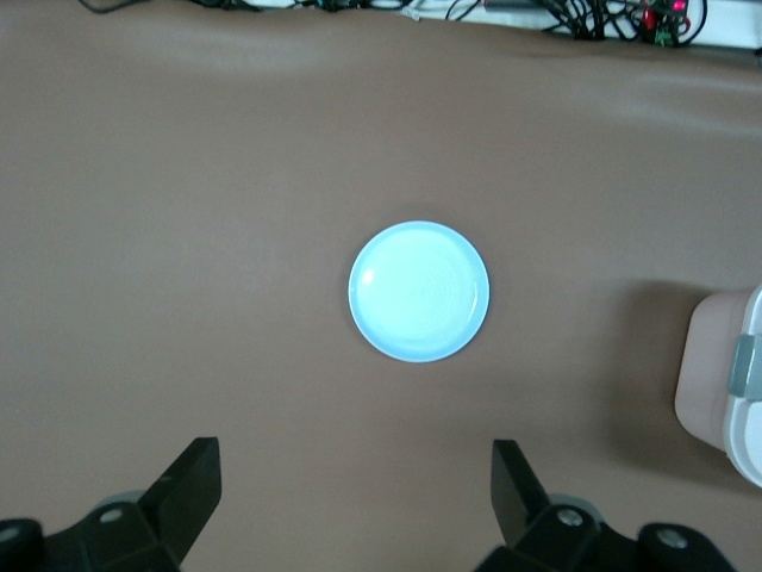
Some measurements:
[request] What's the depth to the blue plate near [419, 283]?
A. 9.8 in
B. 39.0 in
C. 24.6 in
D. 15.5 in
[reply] C.
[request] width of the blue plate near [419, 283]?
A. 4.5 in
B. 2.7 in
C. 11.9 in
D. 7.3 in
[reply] D.
